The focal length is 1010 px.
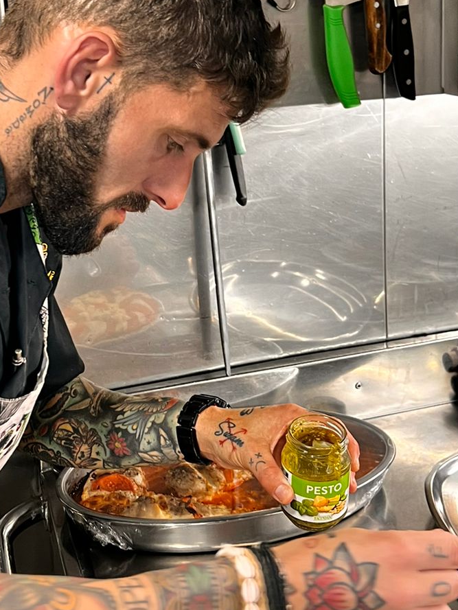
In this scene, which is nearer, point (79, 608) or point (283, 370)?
point (79, 608)

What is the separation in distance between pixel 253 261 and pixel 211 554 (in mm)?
601

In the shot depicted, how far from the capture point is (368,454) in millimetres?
1459

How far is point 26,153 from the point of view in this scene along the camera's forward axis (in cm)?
92

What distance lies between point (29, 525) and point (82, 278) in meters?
0.42

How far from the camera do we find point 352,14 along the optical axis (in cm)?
173

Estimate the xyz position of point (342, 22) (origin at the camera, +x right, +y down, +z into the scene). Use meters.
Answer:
(0.19, -0.48, 1.69)

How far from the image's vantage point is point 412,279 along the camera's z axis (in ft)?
6.28

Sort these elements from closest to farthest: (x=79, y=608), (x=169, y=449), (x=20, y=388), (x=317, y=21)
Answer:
(x=79, y=608), (x=20, y=388), (x=169, y=449), (x=317, y=21)

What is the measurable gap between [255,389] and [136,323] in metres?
0.23

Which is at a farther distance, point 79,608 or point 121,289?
point 121,289

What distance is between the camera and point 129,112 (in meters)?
0.89

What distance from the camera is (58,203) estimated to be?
3.09 ft

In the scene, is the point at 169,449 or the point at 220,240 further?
the point at 220,240

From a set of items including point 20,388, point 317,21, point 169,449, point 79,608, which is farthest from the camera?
point 317,21

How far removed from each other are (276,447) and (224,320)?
54 centimetres

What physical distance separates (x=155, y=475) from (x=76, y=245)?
0.52 metres

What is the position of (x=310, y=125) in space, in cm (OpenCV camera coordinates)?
(14, -31, 176)

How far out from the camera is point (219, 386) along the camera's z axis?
1750 millimetres

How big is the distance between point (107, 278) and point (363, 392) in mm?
488

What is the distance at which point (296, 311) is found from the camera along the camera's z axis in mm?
1844

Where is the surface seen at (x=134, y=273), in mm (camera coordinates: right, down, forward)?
(-162, -54, 1714)

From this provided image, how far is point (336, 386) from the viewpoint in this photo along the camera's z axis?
179cm
